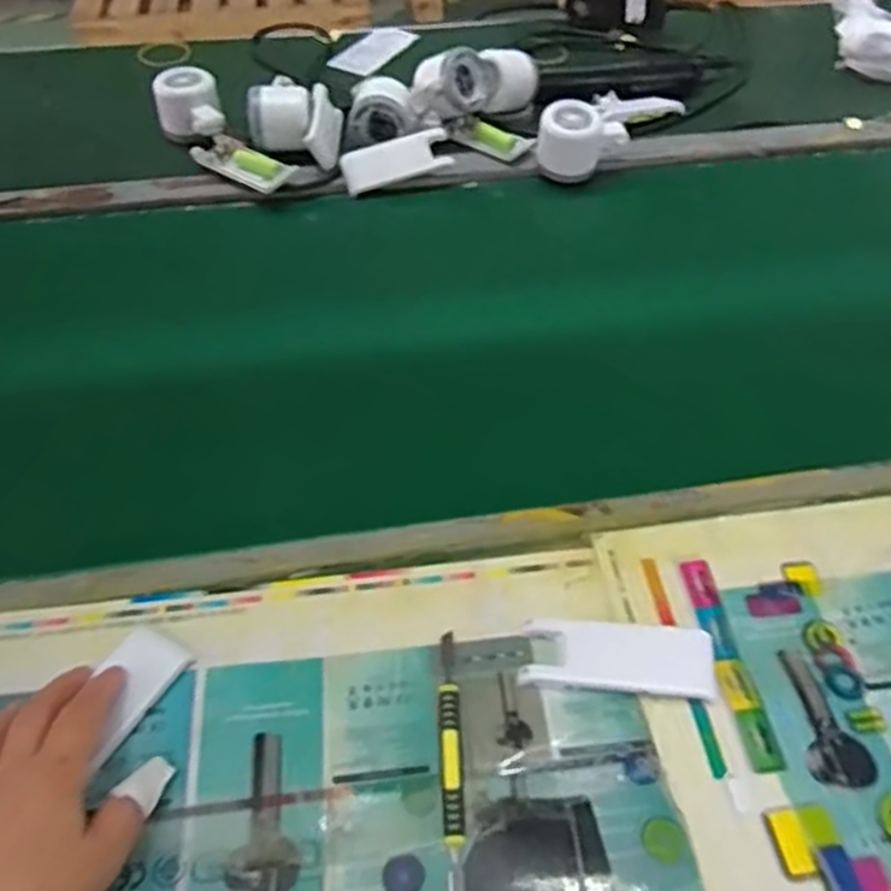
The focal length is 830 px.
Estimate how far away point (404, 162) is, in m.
0.781
